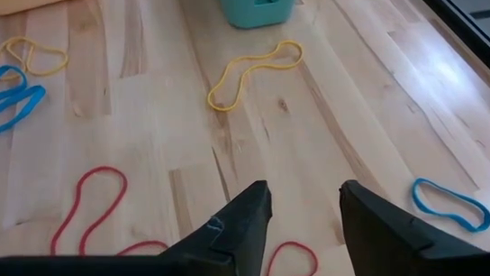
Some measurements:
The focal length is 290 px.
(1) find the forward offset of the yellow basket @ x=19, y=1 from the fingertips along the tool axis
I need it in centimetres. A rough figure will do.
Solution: It's 29 centimetres.
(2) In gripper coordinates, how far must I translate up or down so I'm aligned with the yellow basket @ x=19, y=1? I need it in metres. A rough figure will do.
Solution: Move 0.10 metres up.
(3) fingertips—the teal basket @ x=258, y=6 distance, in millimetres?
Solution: roughly 303 millimetres
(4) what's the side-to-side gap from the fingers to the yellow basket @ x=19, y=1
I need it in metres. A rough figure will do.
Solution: 0.33 metres left, more or less.
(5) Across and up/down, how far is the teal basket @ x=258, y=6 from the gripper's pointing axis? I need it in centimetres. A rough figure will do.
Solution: The gripper should go 4 centimetres left and 9 centimetres up.
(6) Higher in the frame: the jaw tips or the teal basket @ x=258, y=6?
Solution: In the frame, the teal basket @ x=258, y=6 appears higher than the jaw tips.
